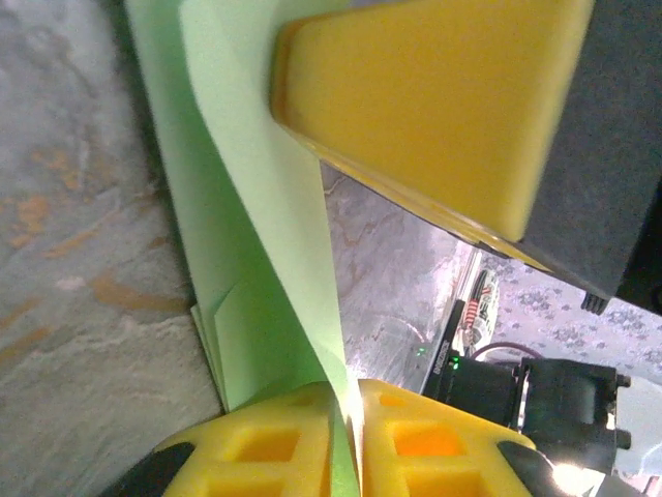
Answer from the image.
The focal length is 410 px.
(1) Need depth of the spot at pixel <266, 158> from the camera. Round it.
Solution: That's 6 cm.
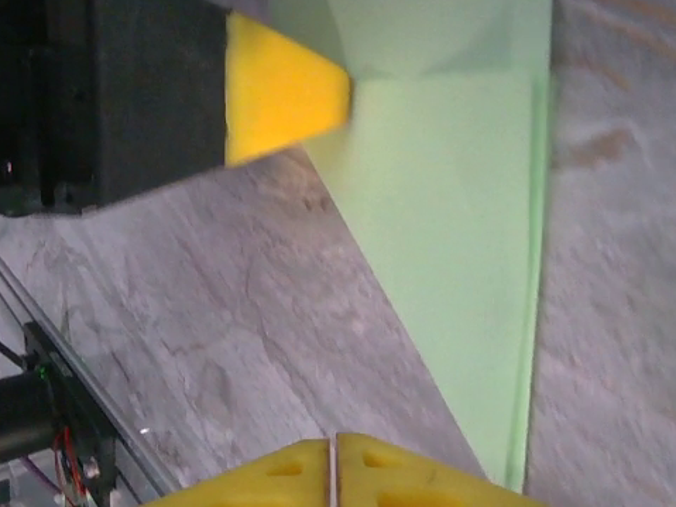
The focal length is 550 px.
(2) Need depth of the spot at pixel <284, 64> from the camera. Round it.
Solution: That's 13 cm.
